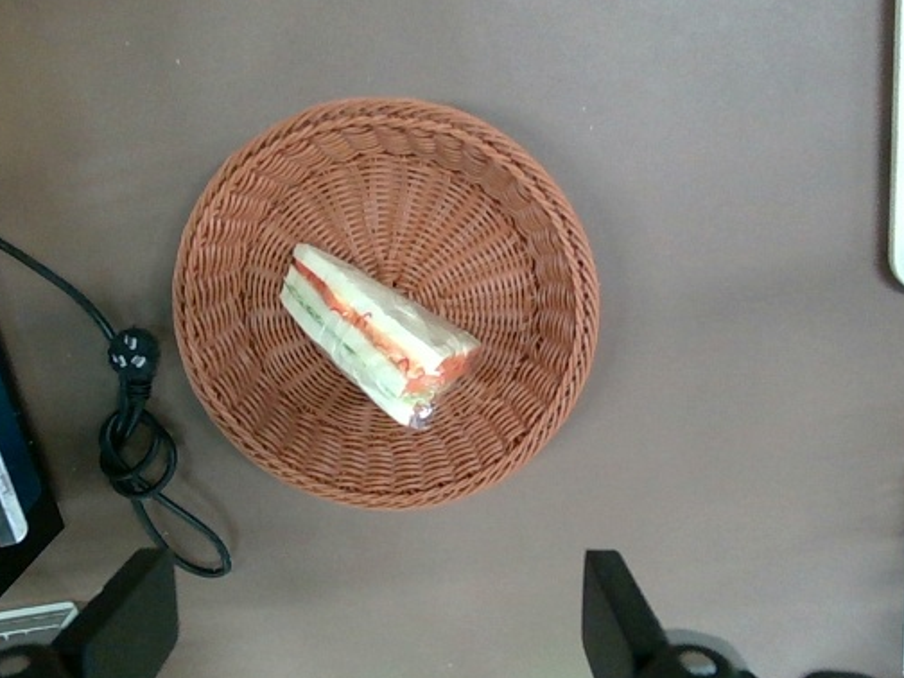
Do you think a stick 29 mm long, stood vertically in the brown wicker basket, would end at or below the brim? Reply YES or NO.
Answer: YES
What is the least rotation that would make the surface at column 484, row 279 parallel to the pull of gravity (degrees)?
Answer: 90°
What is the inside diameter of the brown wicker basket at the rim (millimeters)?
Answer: 274 mm
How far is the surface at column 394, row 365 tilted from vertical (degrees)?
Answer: 51°
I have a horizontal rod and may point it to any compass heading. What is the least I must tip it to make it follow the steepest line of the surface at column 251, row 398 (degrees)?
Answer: 59°
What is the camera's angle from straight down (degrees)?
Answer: 18°
